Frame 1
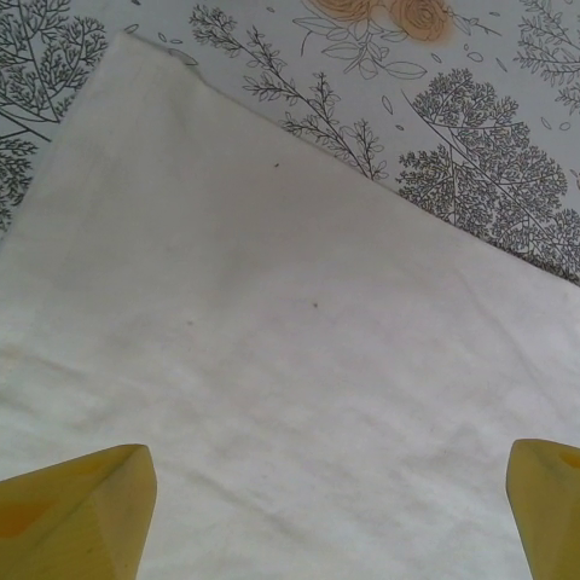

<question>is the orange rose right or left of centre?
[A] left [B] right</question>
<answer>[B] right</answer>
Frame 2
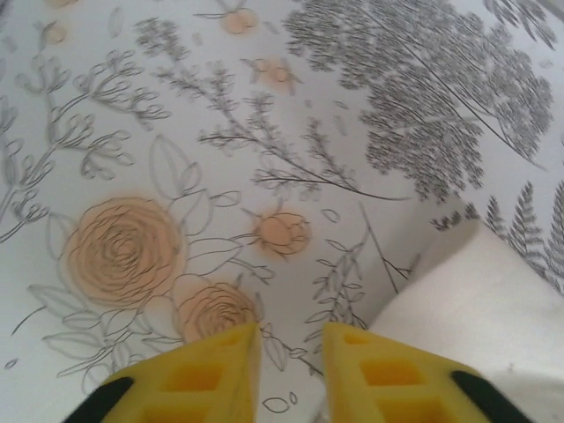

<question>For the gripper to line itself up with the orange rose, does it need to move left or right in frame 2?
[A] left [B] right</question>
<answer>[A] left</answer>
